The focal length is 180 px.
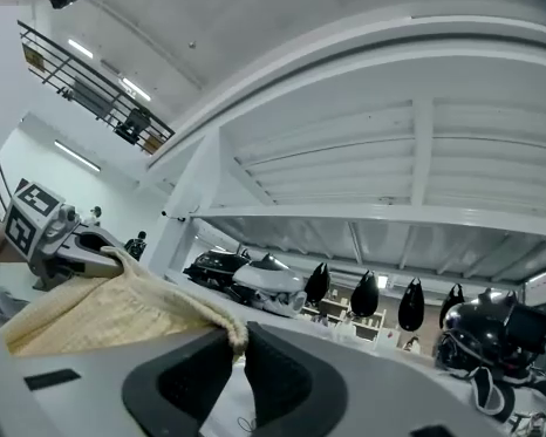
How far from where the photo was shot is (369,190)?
2011 millimetres

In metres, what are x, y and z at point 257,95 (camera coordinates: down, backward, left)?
(-1.033, -1.343, 0.105)

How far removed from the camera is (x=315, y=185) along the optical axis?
88.91 inches

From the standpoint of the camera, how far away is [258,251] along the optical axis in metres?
1.515

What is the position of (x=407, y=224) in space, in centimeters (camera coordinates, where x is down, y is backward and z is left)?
(1.0, -47.3, -39.7)

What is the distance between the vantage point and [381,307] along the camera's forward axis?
468.1cm

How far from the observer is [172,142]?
216.3cm

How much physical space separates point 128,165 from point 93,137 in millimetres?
883

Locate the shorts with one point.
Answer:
(104, 308)

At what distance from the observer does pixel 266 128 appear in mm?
1379

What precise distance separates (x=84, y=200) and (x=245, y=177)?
3729 millimetres

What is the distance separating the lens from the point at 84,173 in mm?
2622

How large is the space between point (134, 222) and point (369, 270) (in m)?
4.778

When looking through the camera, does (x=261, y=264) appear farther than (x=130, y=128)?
No

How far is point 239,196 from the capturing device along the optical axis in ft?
9.639

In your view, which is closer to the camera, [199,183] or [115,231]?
[199,183]

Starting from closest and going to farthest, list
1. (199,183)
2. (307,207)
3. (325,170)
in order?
(307,207), (199,183), (325,170)

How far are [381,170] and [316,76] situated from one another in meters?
1.160
